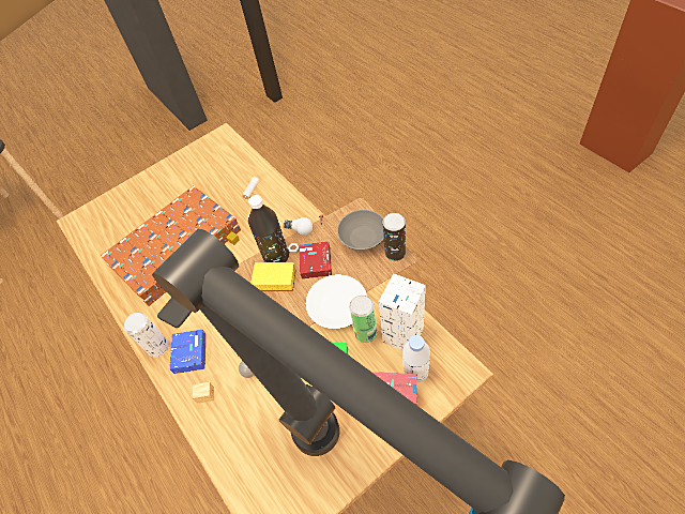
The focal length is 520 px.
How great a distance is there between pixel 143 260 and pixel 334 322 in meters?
0.526

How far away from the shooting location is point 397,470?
1625 millimetres

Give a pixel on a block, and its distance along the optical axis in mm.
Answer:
[202, 392], 1135 mm

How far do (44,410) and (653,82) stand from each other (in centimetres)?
250.1

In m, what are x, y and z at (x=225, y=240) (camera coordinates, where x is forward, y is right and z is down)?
(1.402, -0.317, -0.045)

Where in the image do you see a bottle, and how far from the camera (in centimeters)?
[416,358], 104.0 centimeters

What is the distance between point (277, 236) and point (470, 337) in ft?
3.007

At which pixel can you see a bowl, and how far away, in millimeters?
(361, 229), 1378 millimeters

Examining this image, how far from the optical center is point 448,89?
2629mm

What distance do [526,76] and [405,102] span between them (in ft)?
2.057

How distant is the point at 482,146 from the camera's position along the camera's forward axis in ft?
7.806

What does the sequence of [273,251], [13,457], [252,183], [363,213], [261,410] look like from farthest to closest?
[13,457] → [252,183] → [363,213] → [273,251] → [261,410]

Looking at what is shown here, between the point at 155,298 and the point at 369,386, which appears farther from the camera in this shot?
the point at 155,298

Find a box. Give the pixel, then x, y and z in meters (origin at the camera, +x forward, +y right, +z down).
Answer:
[315, 260], at (1.309, -0.069, 0.009)

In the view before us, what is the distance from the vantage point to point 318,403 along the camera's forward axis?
0.971 meters

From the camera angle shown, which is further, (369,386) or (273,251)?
(273,251)

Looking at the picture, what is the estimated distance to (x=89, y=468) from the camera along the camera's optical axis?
173.4cm

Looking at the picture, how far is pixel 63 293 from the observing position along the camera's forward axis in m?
2.159

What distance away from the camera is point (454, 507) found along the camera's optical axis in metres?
1.550

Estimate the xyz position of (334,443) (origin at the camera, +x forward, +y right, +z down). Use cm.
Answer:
(106.0, -1.6, 38.2)

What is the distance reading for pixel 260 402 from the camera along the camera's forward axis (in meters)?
1.144
